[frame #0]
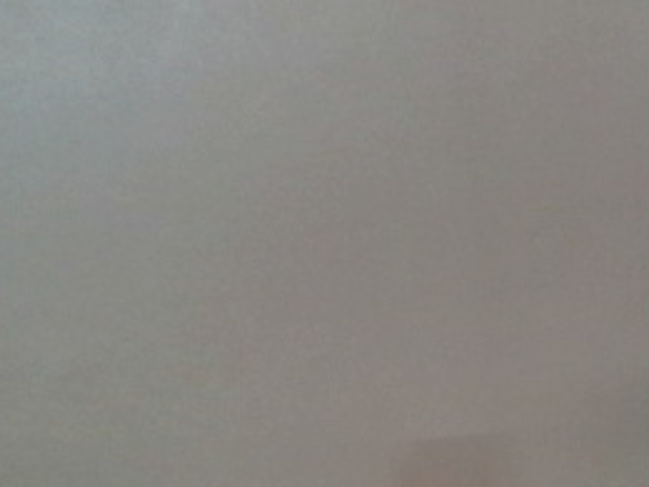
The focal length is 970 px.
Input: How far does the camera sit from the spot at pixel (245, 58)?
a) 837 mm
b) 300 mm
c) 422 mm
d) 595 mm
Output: d
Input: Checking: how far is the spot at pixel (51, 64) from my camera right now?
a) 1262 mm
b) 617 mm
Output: b
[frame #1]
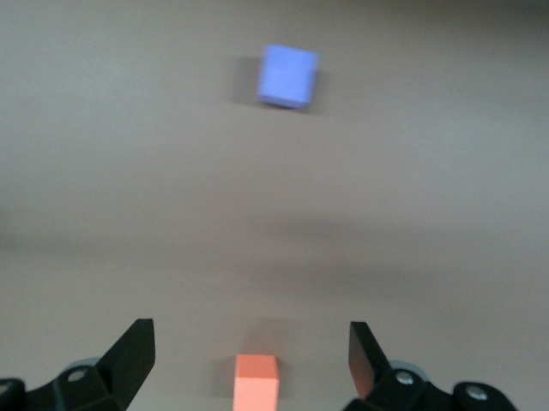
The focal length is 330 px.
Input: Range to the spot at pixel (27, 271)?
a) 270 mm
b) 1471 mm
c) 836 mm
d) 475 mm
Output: d
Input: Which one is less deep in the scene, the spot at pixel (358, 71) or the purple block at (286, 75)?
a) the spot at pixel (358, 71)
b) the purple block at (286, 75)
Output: b
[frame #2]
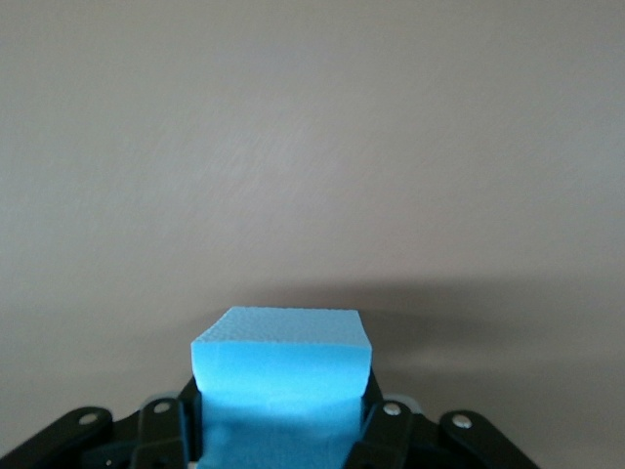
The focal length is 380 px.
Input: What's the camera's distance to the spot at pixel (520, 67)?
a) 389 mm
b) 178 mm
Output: b
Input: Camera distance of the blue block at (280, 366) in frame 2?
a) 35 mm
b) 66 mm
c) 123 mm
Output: c
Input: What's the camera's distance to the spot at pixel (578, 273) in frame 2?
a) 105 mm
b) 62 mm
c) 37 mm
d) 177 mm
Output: d
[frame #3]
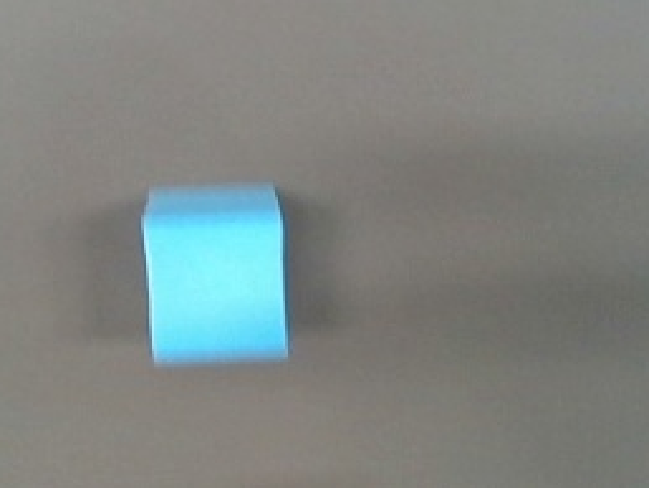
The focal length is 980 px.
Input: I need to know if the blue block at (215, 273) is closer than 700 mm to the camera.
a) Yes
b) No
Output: a
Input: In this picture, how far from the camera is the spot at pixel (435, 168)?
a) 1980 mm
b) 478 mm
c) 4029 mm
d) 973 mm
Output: b
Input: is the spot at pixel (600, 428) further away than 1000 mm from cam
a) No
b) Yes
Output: a
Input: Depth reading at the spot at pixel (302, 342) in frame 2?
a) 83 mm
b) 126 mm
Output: b
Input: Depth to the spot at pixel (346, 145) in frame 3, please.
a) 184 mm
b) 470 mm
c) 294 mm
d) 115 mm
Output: b
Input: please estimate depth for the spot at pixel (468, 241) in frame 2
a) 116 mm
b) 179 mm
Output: b
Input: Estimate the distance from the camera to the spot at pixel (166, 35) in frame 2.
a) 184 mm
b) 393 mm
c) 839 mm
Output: a
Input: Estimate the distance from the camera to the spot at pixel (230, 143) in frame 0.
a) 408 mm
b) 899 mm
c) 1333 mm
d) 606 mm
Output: d
